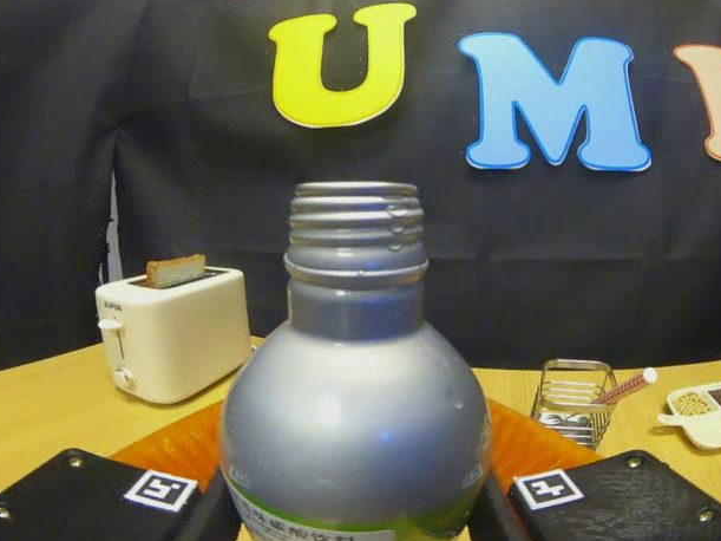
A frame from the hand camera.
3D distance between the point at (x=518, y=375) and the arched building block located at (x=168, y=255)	Arched building block not found
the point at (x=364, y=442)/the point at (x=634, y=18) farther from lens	The point at (x=634, y=18)
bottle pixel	(x=353, y=425)
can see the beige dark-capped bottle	N
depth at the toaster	42.0 centimetres
